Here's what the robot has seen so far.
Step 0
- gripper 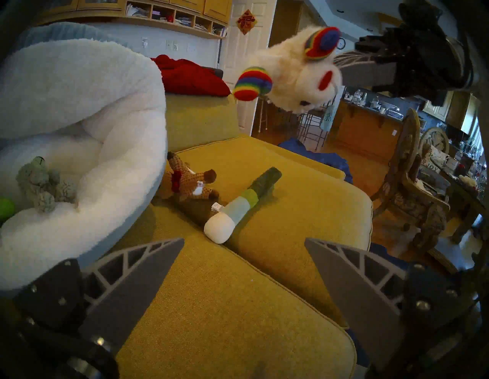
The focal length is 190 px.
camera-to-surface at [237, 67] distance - 2457 millimetres
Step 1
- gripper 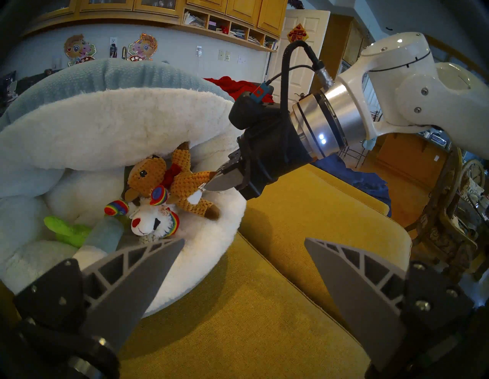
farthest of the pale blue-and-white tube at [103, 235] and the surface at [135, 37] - The surface at [135, 37]
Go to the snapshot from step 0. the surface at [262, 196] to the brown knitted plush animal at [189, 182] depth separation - 92 millimetres
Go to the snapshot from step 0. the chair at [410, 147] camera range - 1060 millimetres
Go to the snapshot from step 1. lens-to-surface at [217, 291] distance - 344 millimetres
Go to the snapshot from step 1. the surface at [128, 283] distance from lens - 65 millimetres
